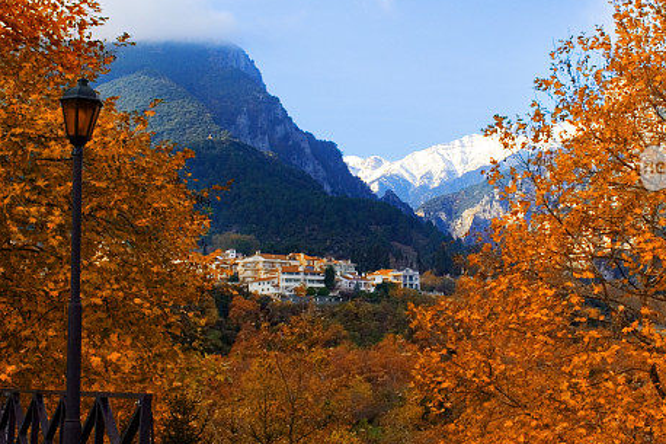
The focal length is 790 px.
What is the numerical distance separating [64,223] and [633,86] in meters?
8.41

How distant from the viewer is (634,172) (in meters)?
10.7

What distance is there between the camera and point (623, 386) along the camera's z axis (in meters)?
9.99

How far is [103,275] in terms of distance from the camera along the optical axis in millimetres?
11619

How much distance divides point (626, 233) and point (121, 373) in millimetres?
7620

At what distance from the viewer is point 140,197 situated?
40.7 feet

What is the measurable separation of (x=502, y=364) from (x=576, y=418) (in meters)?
1.33

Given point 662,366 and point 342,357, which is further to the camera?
point 342,357

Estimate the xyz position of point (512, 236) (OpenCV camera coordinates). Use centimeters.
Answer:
(257, 21, 1124)

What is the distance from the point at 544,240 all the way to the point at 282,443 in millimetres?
11033

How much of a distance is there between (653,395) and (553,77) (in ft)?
15.7

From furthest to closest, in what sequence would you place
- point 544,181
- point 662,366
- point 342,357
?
point 342,357 → point 544,181 → point 662,366

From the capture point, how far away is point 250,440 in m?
19.4

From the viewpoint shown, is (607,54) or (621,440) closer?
(621,440)

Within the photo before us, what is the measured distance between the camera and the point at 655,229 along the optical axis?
411 inches

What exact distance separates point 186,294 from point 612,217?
21.8 ft

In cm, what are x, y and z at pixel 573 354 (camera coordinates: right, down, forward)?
(315, 173, 1034)

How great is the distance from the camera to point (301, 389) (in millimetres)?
25857

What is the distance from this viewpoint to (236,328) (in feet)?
234

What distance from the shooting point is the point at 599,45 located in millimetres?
11607

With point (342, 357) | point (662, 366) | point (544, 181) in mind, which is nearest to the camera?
point (662, 366)

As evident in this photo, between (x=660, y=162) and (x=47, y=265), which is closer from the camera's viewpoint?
(x=660, y=162)

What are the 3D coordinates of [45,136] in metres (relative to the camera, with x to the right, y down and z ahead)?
(-4.22, -1.28, 11.93)
